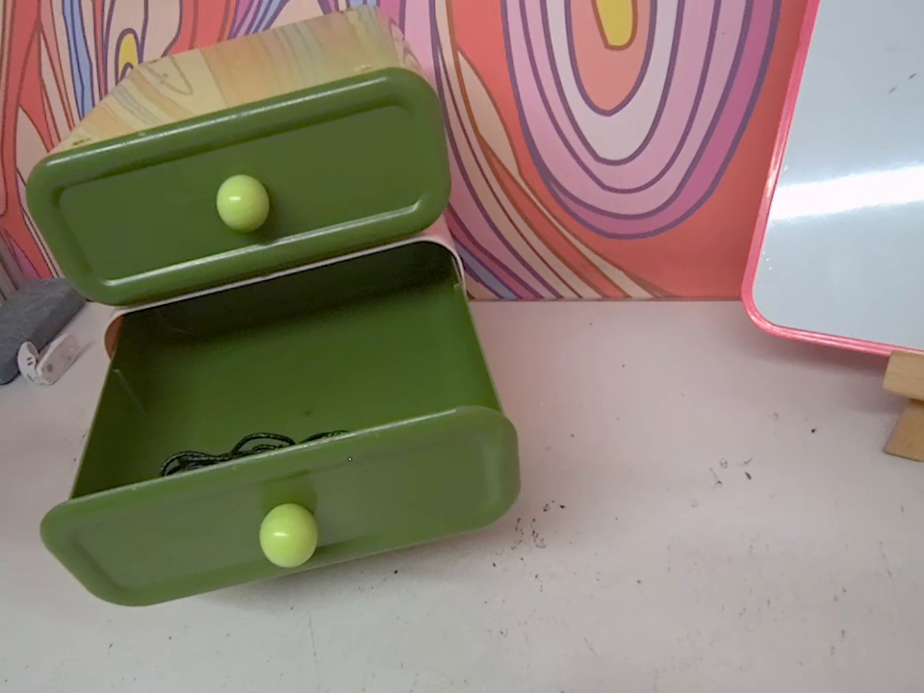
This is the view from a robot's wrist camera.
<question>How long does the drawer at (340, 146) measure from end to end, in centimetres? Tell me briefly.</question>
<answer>I'd guess 20 cm.</answer>
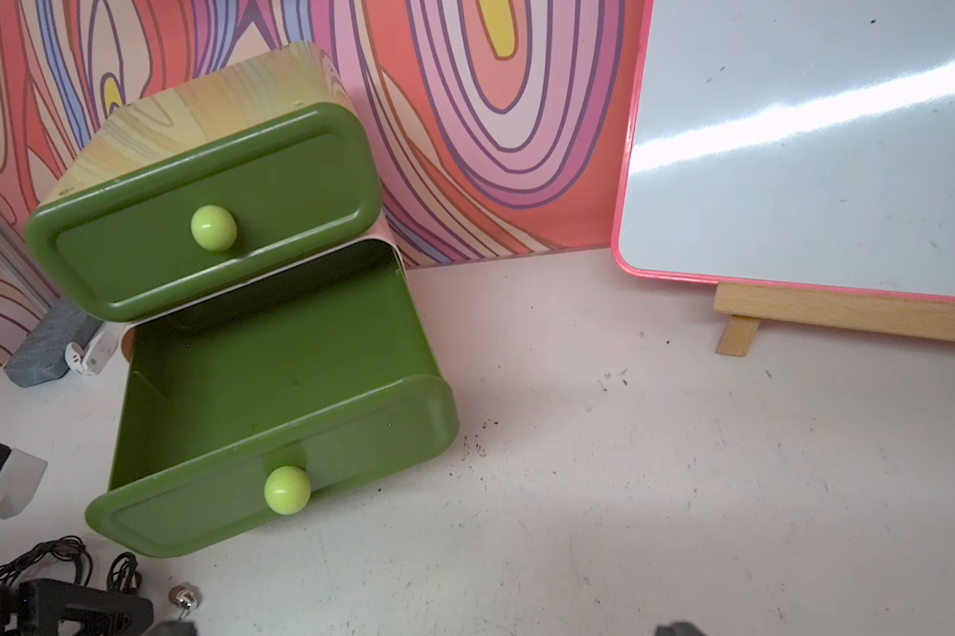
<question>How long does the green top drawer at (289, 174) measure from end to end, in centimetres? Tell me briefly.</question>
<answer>I'd guess 20 cm.</answer>
